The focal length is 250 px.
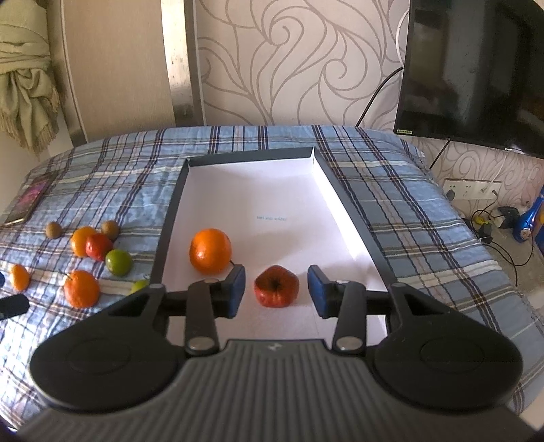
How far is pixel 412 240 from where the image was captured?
251 millimetres

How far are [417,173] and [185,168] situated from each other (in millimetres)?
344

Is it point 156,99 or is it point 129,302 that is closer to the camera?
point 129,302

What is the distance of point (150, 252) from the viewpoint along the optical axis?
0.24m

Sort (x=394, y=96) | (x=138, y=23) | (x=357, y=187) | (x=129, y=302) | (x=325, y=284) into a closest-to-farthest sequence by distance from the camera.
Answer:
(x=129, y=302), (x=325, y=284), (x=357, y=187), (x=138, y=23), (x=394, y=96)

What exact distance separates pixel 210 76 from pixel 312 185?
1.270 feet

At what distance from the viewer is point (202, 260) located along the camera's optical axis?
0.20 metres

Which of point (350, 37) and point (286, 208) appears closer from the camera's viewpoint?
point (286, 208)

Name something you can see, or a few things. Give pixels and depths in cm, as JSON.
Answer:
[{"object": "wall socket", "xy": [471, 188], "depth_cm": 72.3}, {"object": "red apple", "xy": [276, 286], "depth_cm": 17.1}, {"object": "dark-walled box", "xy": [346, 217], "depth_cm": 24.2}, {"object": "orange", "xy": [210, 251], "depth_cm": 19.7}]

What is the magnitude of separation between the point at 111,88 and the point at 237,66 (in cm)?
30.9

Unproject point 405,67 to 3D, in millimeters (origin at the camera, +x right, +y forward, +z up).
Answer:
(277, 424, 302)

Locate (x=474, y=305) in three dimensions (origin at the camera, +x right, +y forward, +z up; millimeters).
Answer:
(187, 171, -91)

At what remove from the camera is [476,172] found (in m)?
0.68

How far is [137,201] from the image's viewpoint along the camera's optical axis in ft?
1.01

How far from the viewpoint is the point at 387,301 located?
0.265 feet

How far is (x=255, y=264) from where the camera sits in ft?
0.75

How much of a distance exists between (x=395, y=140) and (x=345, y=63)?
0.22 m

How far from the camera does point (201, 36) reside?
44.7 cm
